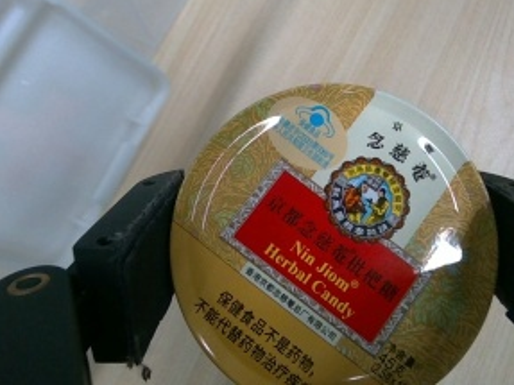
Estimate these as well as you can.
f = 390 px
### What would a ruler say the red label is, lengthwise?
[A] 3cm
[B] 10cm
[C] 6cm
A

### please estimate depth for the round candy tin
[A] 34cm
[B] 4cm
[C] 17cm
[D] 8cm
D

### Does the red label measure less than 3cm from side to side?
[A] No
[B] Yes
B

